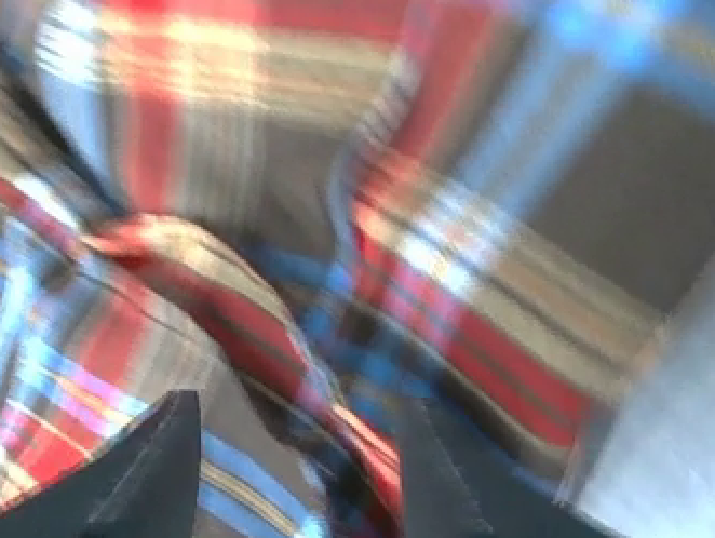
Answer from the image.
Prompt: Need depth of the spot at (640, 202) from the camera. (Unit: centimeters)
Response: The depth is 20 cm.

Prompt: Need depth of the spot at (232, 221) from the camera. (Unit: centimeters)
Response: The depth is 24 cm.

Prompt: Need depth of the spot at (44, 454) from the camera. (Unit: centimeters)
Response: The depth is 26 cm.

